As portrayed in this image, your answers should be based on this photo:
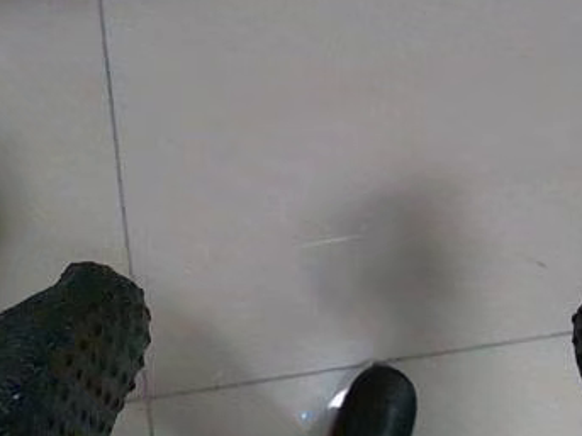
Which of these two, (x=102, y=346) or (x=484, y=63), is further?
(x=484, y=63)

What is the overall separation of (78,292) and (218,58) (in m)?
0.57

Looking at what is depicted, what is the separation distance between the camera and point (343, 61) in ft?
2.04

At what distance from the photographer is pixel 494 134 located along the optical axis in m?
0.59

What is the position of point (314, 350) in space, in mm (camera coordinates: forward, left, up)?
(584, -20, -114)

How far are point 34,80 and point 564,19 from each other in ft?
1.61

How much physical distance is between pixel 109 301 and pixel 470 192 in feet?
1.74

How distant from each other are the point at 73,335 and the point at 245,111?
560 mm

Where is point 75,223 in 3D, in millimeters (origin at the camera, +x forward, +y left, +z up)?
(631, 198, -5)

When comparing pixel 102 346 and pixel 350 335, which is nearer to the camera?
pixel 102 346

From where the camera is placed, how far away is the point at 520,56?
1.974ft

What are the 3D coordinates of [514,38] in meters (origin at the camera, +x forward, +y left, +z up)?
(0.605, -0.199, 0.160)

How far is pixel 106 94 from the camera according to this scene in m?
0.65

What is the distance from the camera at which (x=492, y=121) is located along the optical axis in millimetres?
595

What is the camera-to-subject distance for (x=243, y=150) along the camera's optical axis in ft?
2.04

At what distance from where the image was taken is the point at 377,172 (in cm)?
60.1

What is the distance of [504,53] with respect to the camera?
0.60 meters

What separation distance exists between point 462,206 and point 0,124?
434 millimetres

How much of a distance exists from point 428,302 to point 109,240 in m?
0.29

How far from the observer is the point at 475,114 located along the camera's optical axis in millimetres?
598
